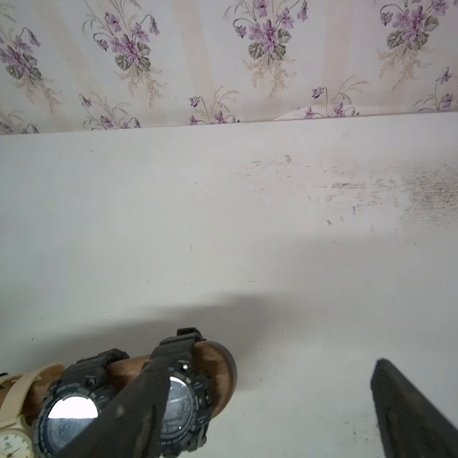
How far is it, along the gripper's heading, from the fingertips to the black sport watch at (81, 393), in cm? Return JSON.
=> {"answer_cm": 4.4}
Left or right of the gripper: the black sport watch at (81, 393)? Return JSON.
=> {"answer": "left"}
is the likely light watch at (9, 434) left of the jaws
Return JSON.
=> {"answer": true}
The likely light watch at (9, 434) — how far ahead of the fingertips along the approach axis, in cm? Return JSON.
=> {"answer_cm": 3.1}
